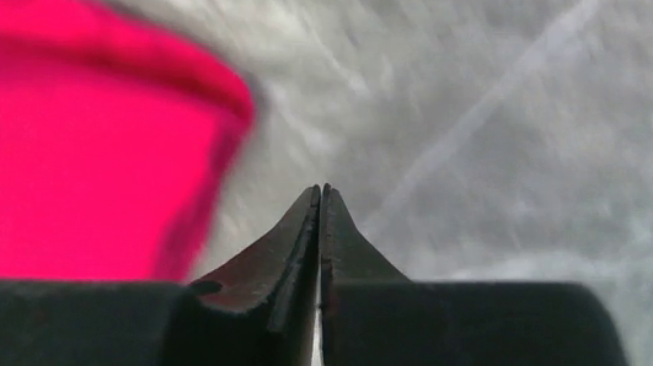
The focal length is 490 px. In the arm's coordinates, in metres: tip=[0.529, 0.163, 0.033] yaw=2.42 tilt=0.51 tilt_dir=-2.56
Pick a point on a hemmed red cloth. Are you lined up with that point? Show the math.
Hemmed red cloth: at (91, 129)
Spot straight below the gripper: (316, 180)
Gap right in the picture ≈ -0.067 m
Gap up in the picture ≈ 0.023 m
Picture right, in the arm's axes = (cos(yaw), sin(yaw)) = (cos(2.42), sin(2.42)) = (-0.751, 0.661)
Picture up, in the arm's axes = (-sin(yaw), cos(yaw)) = (-0.661, -0.751)
Move = gap right · picture right + gap up · picture up = -0.067 · (-0.751, 0.661) + 0.023 · (-0.661, -0.751) = (0.035, -0.062) m
Goal = tip + move = (0.529, 0.163) + (0.035, -0.062) = (0.564, 0.101) m
Distance to move = √(0.035² + (-0.062)²) = 0.071 m
Lined up (within 0.02 m)? 0.071 ≥ 0.02, so no
